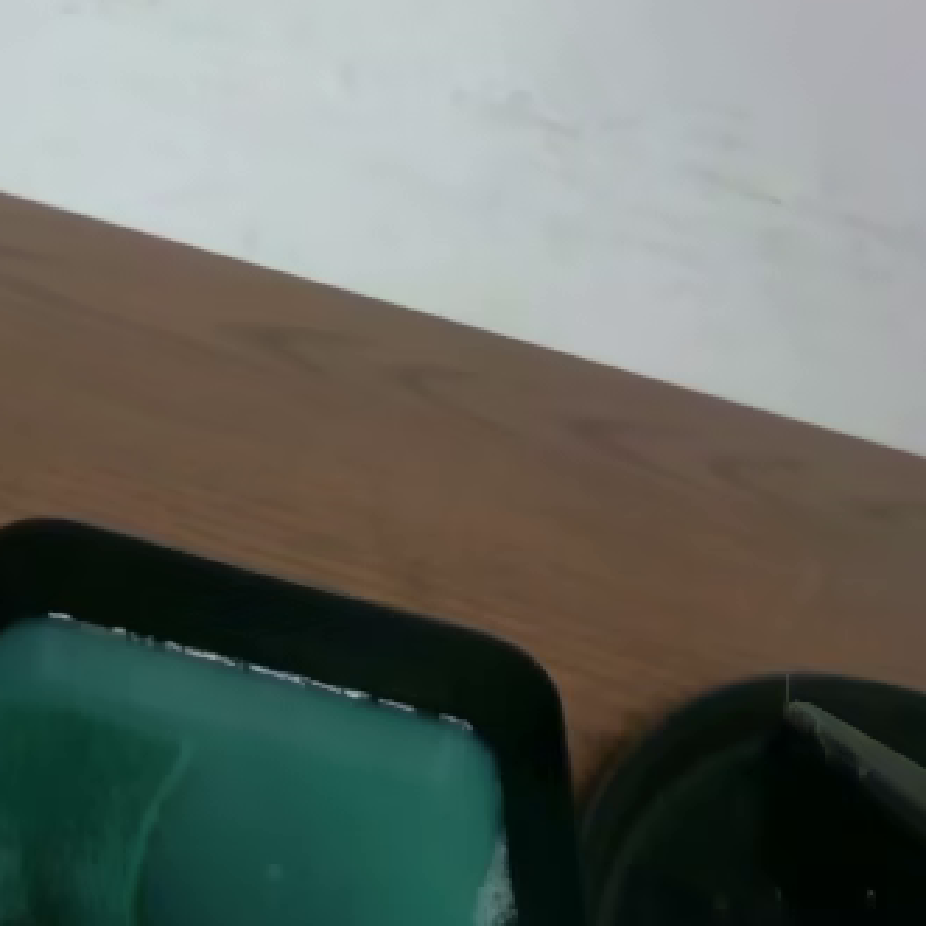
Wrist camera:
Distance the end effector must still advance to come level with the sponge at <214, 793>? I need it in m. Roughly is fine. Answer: 0.12 metres
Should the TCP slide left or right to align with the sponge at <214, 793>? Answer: left
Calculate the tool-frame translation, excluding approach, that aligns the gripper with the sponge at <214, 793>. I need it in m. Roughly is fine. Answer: left: 0.04 metres and down: 0.14 metres
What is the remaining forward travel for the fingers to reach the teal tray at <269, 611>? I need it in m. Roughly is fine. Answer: 0.18 metres
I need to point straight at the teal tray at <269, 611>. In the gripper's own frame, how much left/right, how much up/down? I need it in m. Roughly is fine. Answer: left: 0.03 metres and down: 0.12 metres
